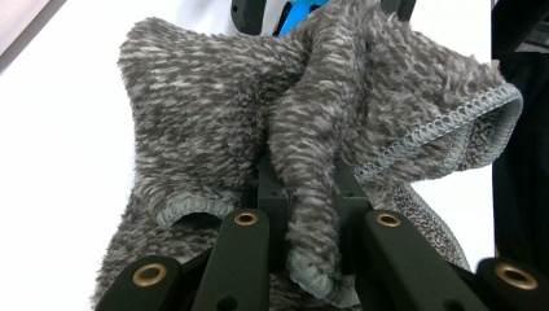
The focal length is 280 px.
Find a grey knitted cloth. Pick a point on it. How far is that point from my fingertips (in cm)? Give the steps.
Where the fingertips would meet: at (298, 174), depth ≈ 11.4 cm
Grey knitted cloth: at (350, 90), depth ≈ 8.8 cm
Forward = object depth − fingertip depth = 8.8 − 11.4 = -2.6 cm
Right of the fingertips ≈ 1.4 cm
Down from the fingertips ≈ -2.8 cm
Straight-line distance = √(forward² + right² + down²) = √((-2.6)² + 1.4² + (-2.8)²) = 4.1 cm
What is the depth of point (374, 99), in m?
0.094
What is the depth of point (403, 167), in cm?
9.9
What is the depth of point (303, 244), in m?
0.074
